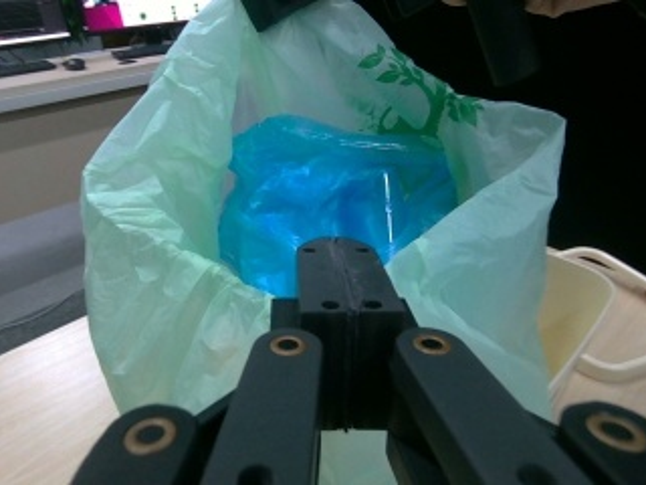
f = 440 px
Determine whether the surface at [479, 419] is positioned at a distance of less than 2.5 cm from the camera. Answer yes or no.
no
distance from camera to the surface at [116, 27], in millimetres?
1746 mm.
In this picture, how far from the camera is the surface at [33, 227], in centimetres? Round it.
Approximately 209 cm.
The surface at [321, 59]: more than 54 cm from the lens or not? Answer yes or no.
no
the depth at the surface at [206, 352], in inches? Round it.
5 in.
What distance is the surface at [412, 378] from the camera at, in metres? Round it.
It's 0.07 m away.
